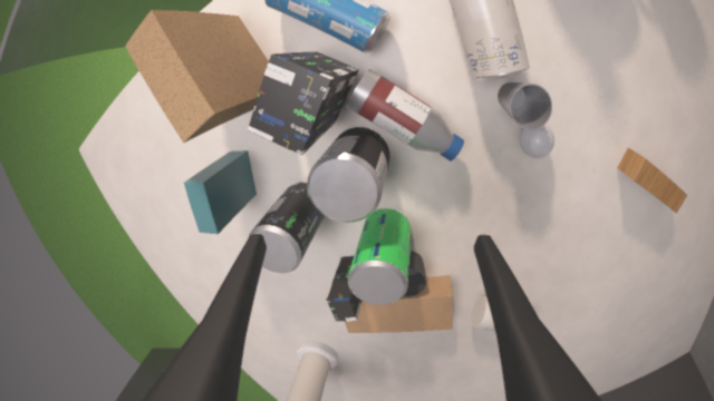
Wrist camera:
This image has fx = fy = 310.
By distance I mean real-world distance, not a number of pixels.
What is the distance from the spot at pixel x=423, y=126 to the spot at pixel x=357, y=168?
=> 9 centimeters
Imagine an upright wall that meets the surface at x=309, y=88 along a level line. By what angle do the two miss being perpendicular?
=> 0 deg
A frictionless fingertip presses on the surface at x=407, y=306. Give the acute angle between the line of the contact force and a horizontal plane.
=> 90 deg
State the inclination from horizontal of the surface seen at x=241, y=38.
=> 90 deg
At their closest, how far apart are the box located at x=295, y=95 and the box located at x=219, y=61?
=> 2 centimeters
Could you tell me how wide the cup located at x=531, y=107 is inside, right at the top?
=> 4 centimeters
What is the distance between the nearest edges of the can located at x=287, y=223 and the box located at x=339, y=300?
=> 7 centimeters
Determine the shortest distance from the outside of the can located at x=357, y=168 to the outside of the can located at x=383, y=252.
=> 4 centimeters
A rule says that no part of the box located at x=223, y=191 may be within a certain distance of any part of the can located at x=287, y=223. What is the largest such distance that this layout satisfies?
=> 4 centimeters
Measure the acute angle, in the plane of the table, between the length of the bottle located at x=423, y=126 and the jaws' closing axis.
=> 30 deg
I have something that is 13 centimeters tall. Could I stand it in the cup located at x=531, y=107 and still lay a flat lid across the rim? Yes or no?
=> no
